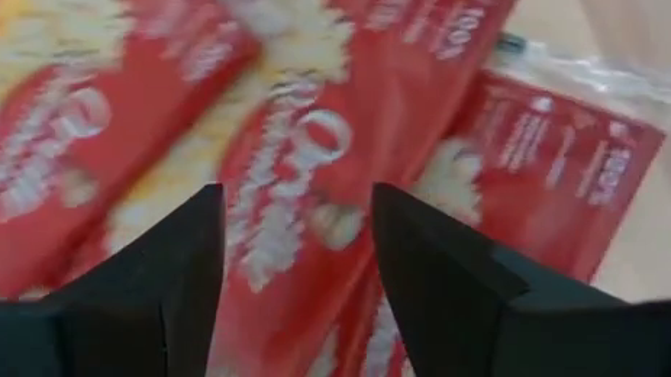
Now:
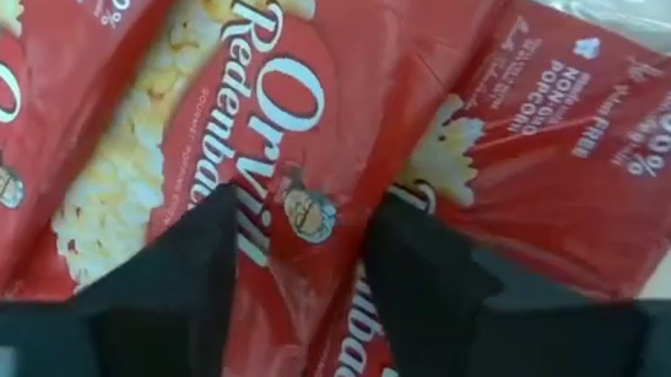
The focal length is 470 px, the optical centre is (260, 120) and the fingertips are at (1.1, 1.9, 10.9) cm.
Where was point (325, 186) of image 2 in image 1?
[349, 203]
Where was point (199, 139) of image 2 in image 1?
[243, 170]
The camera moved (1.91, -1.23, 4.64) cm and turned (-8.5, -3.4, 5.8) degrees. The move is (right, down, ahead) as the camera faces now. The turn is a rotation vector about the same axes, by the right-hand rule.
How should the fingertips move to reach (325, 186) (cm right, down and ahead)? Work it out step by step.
In image 1: (349, 203)
Lens distortion: small
Without the rotation = (349, 203) rotated by (8.5, 3.4, -5.8) degrees = (381, 122)
Shift in y = 122 − 186 = -64 px
Pixels from centre = 122 − 120 = 2 px
Depth = (focal length × move down − pixels from centre × move ahead) / shift = (470 × (-1.23) − 2 × 4.64) / (-64) = (-578.1 − 9.28) / (-64) = -587.38 / (-64) = 9.2 cm
Right of the camera = (x − centre x) × depth / focal length = (325 − 260) × 9.2 / 470 = 1.3 cm
Down from the camera = (y − centre y) × depth / focal length = (186 − 120) × 9.2 / 470 = 1.3 cm
Offset = (right, down, depth) − fingertips = (1.3, 1.3, 9.2) − (1.1, 1.9, 10.9) = (0.2, -0.6, -1.7) cm
Between the fingers? maybe
